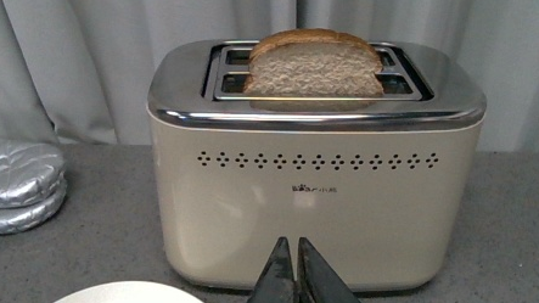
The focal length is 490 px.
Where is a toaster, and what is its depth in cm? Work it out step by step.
Position in the image: (360, 177)
Edge pixels: (155, 163), (469, 168)
Span in the image = √((469 − 155)² + (168 − 163)²) = 314 px
Real span ≈ 23.5 cm
Distance = focal length × real span / span in the image = 490 × 23.5 / 314 = 36.7 cm
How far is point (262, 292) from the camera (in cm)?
8.0
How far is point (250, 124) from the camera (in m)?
0.330
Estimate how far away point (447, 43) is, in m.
0.604
